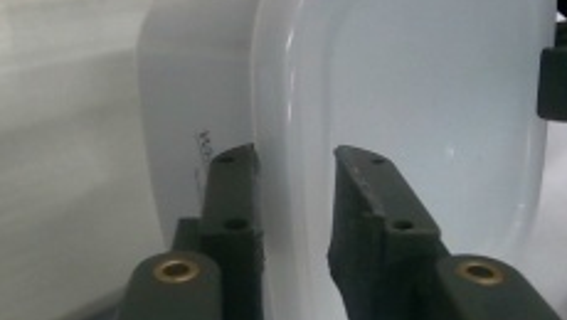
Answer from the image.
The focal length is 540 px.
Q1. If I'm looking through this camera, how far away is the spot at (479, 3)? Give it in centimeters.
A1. 16.7 cm, roughly.

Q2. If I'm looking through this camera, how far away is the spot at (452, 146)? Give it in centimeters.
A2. 18.1 cm, roughly.

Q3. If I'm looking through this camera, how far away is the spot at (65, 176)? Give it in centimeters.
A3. 17.0 cm, roughly.

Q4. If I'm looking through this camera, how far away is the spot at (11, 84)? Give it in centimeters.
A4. 18.7 cm, roughly.

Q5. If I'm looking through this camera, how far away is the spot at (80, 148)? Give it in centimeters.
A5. 18.0 cm, roughly.

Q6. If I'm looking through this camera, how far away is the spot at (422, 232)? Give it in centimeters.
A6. 8.1 cm, roughly.

